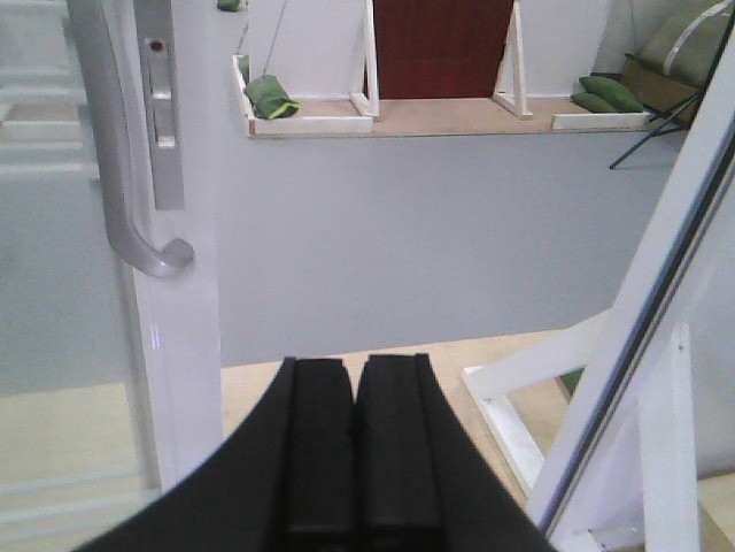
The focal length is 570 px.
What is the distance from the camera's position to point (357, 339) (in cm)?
158.2

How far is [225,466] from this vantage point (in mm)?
80

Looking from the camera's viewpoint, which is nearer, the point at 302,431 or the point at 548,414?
the point at 302,431

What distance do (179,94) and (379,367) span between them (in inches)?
16.10

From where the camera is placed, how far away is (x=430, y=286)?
182.0 centimetres

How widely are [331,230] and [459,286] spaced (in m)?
0.521

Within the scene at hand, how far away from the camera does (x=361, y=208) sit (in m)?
2.222

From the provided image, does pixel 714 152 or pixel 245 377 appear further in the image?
pixel 245 377

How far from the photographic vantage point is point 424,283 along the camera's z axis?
1.837 meters

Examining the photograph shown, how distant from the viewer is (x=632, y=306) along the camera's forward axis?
82.2 centimetres

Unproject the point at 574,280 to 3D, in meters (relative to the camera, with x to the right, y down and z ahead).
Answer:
(0.729, 0.105, 1.920)

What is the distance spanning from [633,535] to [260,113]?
226.1cm

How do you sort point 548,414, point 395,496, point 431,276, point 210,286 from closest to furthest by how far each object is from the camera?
point 395,496
point 210,286
point 548,414
point 431,276

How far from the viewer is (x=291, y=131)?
2769mm

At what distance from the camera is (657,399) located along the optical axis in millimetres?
833

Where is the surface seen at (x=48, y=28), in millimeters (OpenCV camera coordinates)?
(-224, -160, 416)

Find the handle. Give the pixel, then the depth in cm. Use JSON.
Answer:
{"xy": [116, 185], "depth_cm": 43.9}

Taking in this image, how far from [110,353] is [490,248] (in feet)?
5.376
